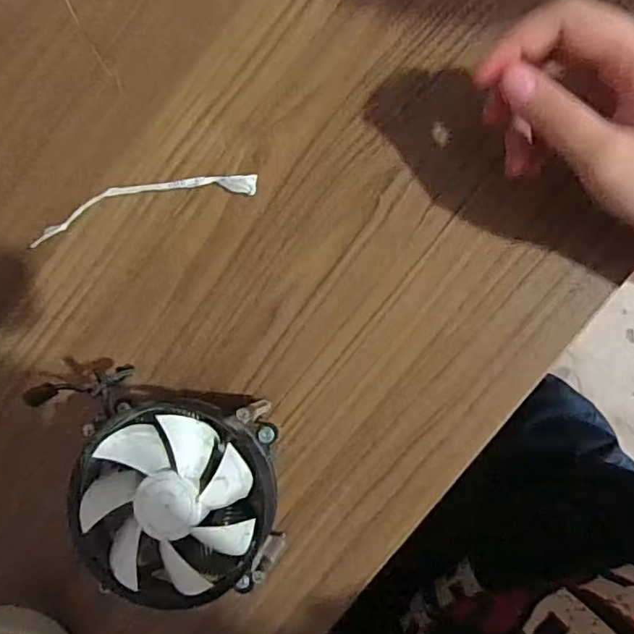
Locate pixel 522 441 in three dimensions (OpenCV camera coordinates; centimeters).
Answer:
(17.7, 10.8, 46.9)

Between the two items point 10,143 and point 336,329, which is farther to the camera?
point 10,143

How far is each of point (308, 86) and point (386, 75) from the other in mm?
45

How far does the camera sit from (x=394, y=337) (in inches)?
12.35

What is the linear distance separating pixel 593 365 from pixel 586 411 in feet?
1.82

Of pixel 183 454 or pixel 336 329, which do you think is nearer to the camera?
pixel 183 454

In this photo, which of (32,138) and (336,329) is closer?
(336,329)

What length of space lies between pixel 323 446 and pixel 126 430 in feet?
0.35

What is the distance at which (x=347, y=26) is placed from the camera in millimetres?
326

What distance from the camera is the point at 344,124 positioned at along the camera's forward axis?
323 mm

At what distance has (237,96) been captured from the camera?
334 mm

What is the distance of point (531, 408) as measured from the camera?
0.49m

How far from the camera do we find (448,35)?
1.034ft

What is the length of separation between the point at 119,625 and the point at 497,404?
25.0 centimetres

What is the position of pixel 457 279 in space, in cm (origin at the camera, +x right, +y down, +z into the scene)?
(7.9, -2.0, 30.9)

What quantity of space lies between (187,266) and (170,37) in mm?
134

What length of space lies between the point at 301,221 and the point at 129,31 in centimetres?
15.4

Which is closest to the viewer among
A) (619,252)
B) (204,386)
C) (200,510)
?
(200,510)

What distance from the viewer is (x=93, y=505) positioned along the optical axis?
26.5 centimetres

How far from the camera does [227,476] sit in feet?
0.84

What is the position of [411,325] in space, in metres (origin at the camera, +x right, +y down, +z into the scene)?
(0.054, 0.006, 0.313)

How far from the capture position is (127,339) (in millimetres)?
336

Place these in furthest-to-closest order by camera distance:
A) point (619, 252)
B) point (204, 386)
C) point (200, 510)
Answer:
point (204, 386)
point (619, 252)
point (200, 510)
